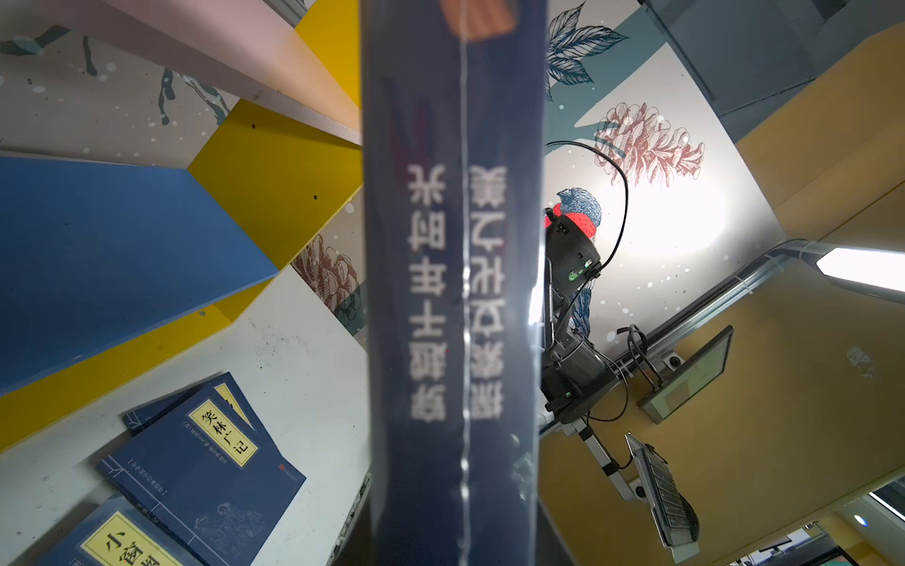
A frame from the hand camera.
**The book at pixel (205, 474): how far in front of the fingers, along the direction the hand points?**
182 millimetres

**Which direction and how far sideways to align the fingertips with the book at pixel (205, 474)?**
Left by 291 millimetres

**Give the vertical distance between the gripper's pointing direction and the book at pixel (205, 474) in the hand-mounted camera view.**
Down by 282 millimetres

